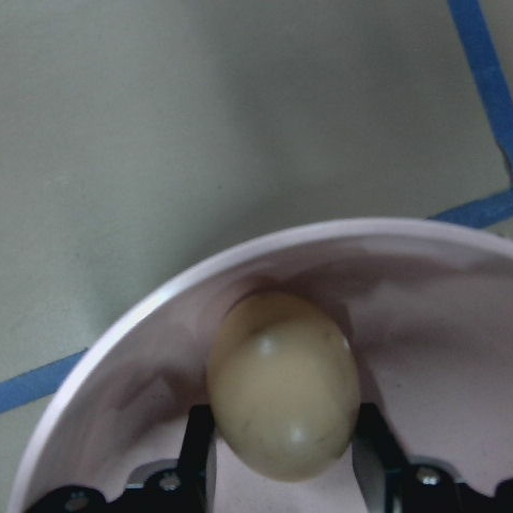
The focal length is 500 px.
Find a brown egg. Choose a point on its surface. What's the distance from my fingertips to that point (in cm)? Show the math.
Where the fingertips would meet: pixel (282, 436), depth ≈ 16.0 cm
Brown egg: pixel (284, 386), depth ≈ 13.8 cm
Forward = object depth - fingertip depth = 13.8 - 16.0 = -2.2 cm
Right of the fingertips ≈ -0.1 cm
Down from the fingertips ≈ -2.2 cm
Straight-line distance = √(forward² + right² + down²) = √((-2.2)² + (-0.1)² + (-2.2)²) = 3.1 cm
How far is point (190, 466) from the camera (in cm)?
12.0
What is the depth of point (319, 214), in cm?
16.7
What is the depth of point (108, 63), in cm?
16.2
